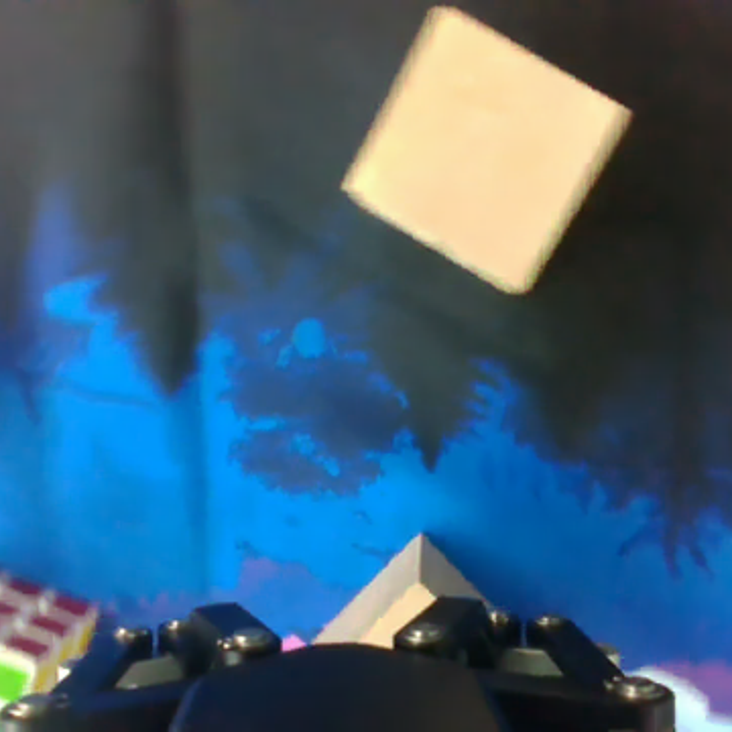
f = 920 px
gripper opening for the block at (495, 135): 63 mm
the block at (495, 135) z-depth: 262 mm
